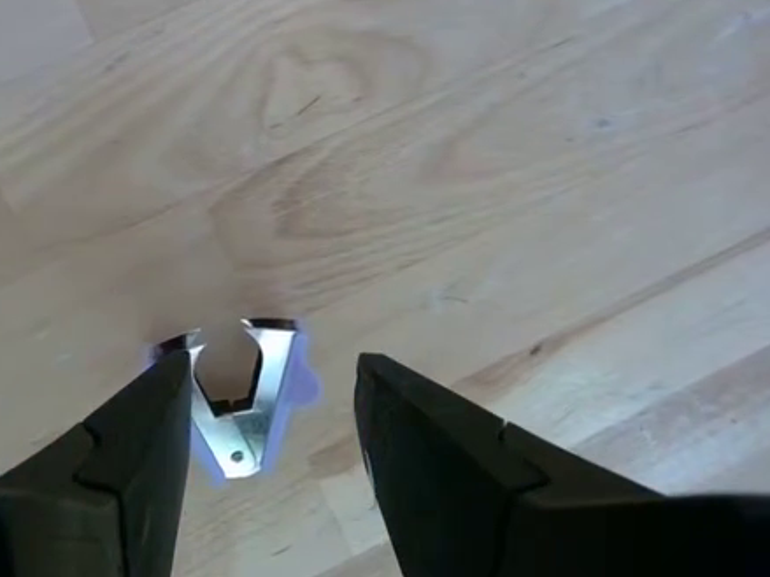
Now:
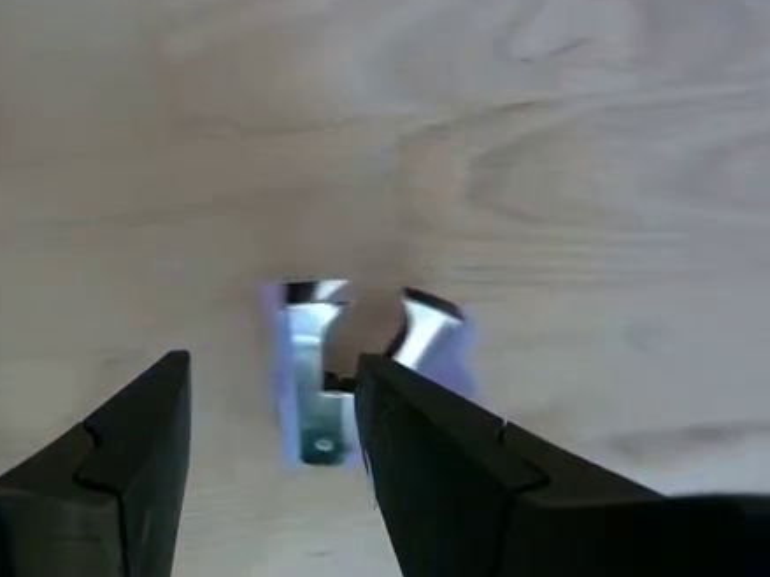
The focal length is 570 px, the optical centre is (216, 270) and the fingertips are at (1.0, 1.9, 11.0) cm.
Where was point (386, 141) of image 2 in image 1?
[199, 212]
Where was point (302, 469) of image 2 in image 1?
[228, 485]
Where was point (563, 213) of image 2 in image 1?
[354, 222]
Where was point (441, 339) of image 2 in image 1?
[290, 351]
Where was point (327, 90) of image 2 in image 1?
[141, 190]
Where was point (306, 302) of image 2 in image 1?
[185, 349]
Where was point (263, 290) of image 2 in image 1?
[142, 354]
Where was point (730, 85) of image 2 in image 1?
[433, 96]
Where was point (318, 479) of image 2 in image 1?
[245, 493]
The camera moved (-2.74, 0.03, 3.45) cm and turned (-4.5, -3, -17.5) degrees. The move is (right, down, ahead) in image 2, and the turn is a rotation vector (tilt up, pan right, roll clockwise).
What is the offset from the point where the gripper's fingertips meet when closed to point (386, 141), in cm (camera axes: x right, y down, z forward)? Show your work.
Match in image 1: (199, 212)
Lens distortion: small
Without the rotation = (199, 212) rotated by (4.5, 3, 17.5) degrees = (254, 169)
Shift in x = 254 - 386 = -132 px
Pixels from centre = 254 - 216 = 38 px
Depth = (focal length × move right - pixels from centre × move ahead) / shift = (570 × (-2.74) - 38 × 3.45) / (-132) = (-1561.8 - 131.1) / (-132) = -1692.9 / (-132) = 12.8 cm
Right of the camera = (x - centre x) × depth / focal length = (386 - 216) × 12.8 / 570 = 3.8 cm
Down from the camera = (y - centre y) × depth / focal length = (141 - 270) × 12.8 / 570 = -2.9 cm
From the fingertips = (right, down, depth) - fingertips = (3.8, -2.9, 12.8) - (1.0, 1.9, 11.0) = (2.8, -4.8, 1.8) cm
If I closed now, would that point be between the fingertips? no
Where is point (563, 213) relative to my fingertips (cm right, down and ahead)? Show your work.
Match in image 1: (354, 222)
Lens distortion: small
Without the rotation = (354, 222) rotated by (4.5, 3, 17.5) degrees = (402, 226)
Shift in x = 402 - 563 = -161 px
Pixels from centre = 402 - 216 = 186 px
Depth = (focal length × move right - pixels from centre × move ahead) / shift = (570 × (-2.74) - 186 × 3.45) / (-161) = (-1561.8 - 641.7) / (-161) = -2203.5 / (-161) = 13.7 cm
Right of the camera = (x - centre x) × depth / focal length = (563 - 216) × 13.7 / 570 = 8.3 cm
Down from the camera = (y - centre y) × depth / focal length = (213 - 270) × 13.7 / 570 = -1.4 cm
From the fingertips = (right, down, depth) - fingertips = (8.3, -1.4, 13.7) - (1.0, 1.9, 11.0) = (7.3, -3.3, 2.7) cm
If I closed now, would that point be between the fingertips? no
